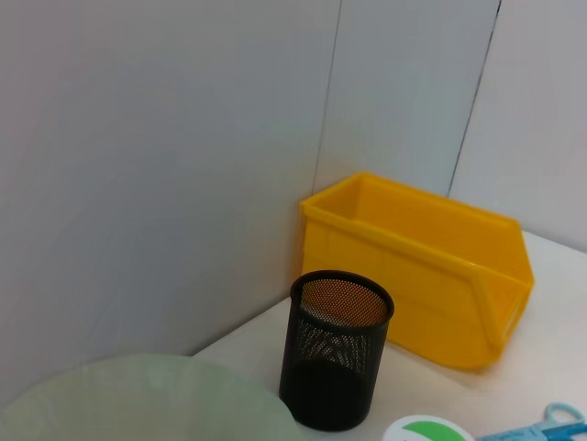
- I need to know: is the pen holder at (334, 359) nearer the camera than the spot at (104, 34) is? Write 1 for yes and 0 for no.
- 0
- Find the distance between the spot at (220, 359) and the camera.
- 0.517 meters
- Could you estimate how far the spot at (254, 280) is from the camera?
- 0.568 meters
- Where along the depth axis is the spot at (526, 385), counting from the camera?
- 0.539 meters
